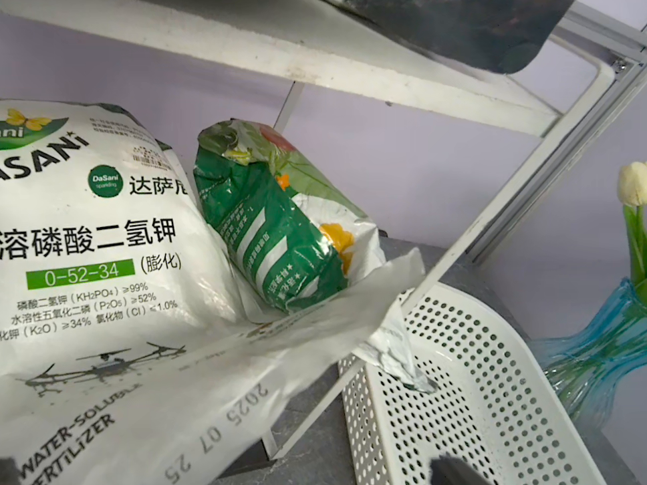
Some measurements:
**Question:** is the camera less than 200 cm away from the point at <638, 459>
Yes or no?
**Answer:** yes

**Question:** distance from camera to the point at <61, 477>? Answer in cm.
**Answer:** 11.2

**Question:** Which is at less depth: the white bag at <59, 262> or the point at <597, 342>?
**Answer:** white bag at <59, 262>

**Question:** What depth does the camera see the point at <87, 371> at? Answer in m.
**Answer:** 0.178

